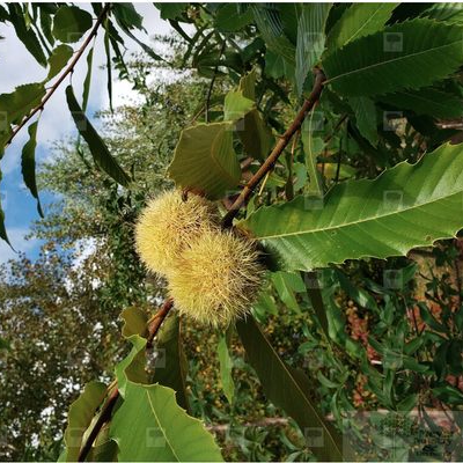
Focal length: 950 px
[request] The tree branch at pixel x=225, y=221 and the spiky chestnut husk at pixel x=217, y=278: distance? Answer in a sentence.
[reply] The distance separating the tree branch at pixel x=225, y=221 and the spiky chestnut husk at pixel x=217, y=278 is roughly 4.5cm.
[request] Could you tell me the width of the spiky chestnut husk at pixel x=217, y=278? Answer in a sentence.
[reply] In reality, the spiky chestnut husk at pixel x=217, y=278 is 6.5cm wide.
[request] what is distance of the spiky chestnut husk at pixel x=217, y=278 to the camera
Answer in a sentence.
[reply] The distance between the lens and the spiky chestnut husk at pixel x=217, y=278 is 71.7cm.
